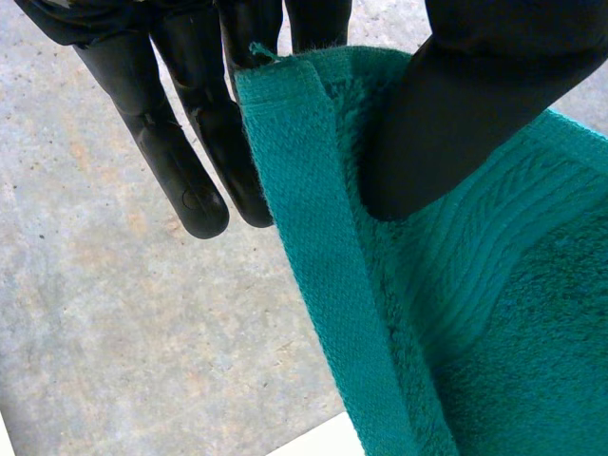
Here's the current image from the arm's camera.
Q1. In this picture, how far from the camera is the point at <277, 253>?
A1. The depth is 67 centimeters.

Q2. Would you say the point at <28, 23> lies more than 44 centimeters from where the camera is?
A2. yes

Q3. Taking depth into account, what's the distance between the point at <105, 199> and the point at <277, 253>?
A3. Somewhere around 31 centimeters.

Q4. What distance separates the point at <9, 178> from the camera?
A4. Roughly 61 centimeters.

